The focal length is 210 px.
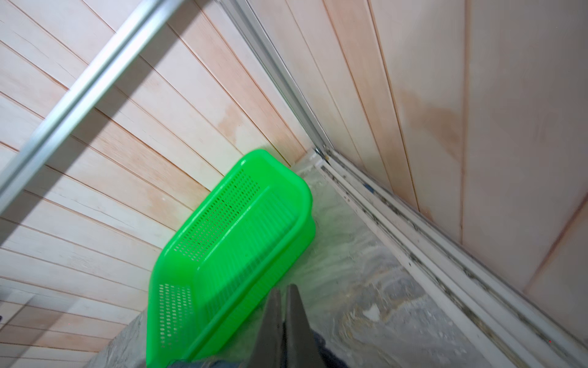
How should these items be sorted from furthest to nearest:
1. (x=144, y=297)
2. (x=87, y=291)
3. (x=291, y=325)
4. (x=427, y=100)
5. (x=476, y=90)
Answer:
1. (x=144, y=297)
2. (x=87, y=291)
3. (x=427, y=100)
4. (x=476, y=90)
5. (x=291, y=325)

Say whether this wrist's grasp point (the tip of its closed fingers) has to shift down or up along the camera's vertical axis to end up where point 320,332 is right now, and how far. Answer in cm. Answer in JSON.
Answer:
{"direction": "down", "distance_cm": 15.4}

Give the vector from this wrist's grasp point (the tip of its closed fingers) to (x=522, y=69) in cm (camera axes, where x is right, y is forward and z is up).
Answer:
(12.4, 1.0, 10.3)

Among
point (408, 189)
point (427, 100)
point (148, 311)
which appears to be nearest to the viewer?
point (427, 100)

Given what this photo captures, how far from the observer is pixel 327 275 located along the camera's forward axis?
1.088 ft

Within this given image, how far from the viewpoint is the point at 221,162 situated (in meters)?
0.48

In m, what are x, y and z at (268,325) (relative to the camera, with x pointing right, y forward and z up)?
(-0.004, 0.069, -0.046)

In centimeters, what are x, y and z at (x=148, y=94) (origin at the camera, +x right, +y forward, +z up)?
(-23.8, 37.3, 14.5)

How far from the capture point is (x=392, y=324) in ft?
0.83

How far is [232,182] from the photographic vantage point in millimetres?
489

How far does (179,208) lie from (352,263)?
40.8 centimetres

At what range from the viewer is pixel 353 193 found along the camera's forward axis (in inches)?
15.73

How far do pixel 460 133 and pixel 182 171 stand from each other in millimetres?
473

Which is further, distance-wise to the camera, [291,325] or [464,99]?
[464,99]

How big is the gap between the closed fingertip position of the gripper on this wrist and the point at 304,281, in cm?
28.0

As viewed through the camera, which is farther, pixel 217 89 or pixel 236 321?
pixel 217 89

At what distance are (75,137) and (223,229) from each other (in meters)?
0.33

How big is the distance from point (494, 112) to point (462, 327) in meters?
0.22

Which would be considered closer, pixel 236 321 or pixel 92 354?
pixel 236 321

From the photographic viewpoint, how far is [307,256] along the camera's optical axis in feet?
1.21

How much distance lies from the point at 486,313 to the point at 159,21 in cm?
54.1

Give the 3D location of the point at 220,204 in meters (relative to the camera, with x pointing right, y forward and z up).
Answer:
(-0.143, 0.495, -0.054)

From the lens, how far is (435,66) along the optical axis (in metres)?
0.14

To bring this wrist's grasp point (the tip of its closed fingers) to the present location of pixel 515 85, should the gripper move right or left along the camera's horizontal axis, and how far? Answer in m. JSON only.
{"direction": "right", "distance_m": 0.129}

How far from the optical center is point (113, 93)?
0.35 meters

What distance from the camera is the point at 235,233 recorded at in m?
0.51

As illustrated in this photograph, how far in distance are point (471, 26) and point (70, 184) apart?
596 mm
